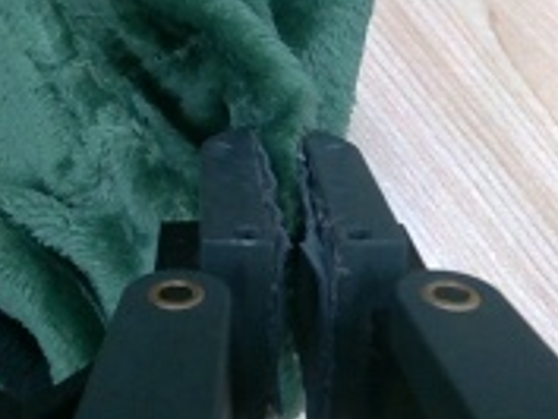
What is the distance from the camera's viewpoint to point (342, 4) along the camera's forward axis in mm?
125

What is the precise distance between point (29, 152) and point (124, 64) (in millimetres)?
25

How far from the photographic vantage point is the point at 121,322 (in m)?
0.066

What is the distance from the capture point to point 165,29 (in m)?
0.128

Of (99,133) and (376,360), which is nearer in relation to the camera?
(376,360)

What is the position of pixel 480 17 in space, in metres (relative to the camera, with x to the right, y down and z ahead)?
(0.065, -0.062, 0.222)

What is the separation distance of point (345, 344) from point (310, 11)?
0.223 feet

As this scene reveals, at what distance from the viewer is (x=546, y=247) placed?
207 mm

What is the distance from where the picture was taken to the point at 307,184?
96mm

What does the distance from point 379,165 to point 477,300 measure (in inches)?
5.44

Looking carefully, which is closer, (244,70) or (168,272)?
(168,272)

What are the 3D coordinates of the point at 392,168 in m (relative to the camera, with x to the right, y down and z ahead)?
(0.033, -0.013, 0.209)

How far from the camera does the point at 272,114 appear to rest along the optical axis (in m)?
0.110

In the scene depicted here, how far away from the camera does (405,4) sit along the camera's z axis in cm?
22.1

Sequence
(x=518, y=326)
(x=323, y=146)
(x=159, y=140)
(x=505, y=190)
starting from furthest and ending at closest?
1. (x=505, y=190)
2. (x=159, y=140)
3. (x=323, y=146)
4. (x=518, y=326)

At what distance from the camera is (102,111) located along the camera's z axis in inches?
4.69

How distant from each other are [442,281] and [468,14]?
0.169 metres
